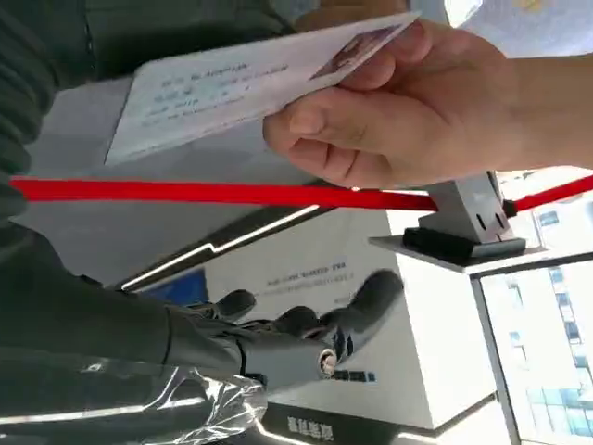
point (465, 242) observed depth (cm) ... 105.4
measured distance point (437, 202) to point (446, 233) (cm) ... 8.9
distance camera to point (446, 210) (cm) ... 110.6
point (437, 202) camera range (cm) ... 112.3
point (446, 233) z-depth (cm) ... 111.4
distance camera to point (440, 248) (cm) ... 107.9
